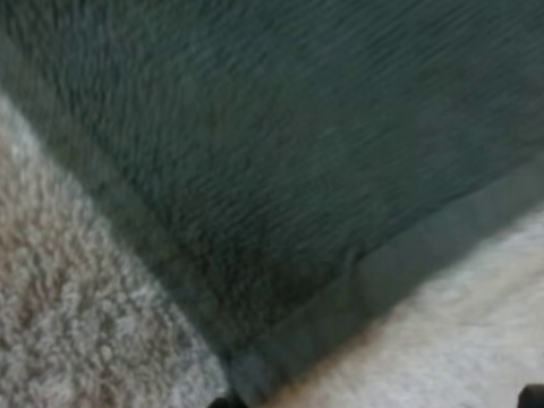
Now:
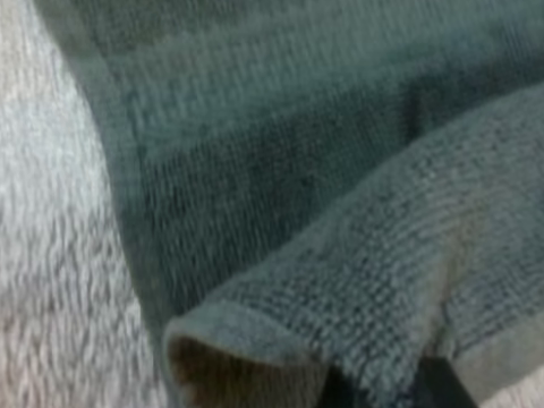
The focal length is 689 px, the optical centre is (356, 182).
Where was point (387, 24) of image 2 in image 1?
out of view
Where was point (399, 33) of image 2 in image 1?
out of view
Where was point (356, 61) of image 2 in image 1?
out of view
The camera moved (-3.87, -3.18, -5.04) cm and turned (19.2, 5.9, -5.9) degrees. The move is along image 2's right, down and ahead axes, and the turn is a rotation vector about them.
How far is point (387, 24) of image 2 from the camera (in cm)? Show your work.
In image 1: out of view, so can't triangulate
Depth ≈ 20.8 cm
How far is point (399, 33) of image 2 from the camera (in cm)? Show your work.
In image 1: out of view, so can't triangulate
Depth ≈ 21.0 cm
